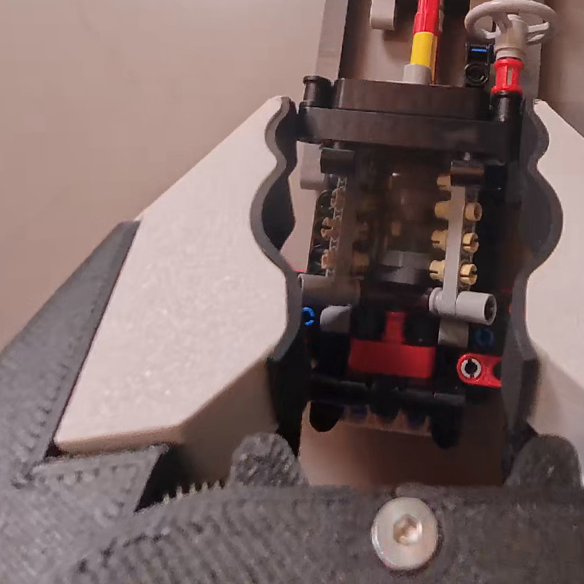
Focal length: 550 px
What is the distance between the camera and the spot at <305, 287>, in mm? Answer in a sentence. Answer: The distance from the camera to the spot at <305, 287> is 150 mm.
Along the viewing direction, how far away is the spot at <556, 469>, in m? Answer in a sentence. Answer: In this image, the depth of the spot at <556, 469> is roughly 0.060 m.
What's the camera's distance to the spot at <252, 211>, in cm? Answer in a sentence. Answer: Seen from the camera, the spot at <252, 211> lies at a depth of 9.6 cm.
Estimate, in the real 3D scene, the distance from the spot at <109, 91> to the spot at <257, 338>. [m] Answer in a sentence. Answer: The direct distance between the spot at <109, 91> and the spot at <257, 338> works out to 0.159 m.
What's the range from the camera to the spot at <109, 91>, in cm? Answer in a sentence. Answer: The camera sees the spot at <109, 91> at a depth of 20.3 cm.
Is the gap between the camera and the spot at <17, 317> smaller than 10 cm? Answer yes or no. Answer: no
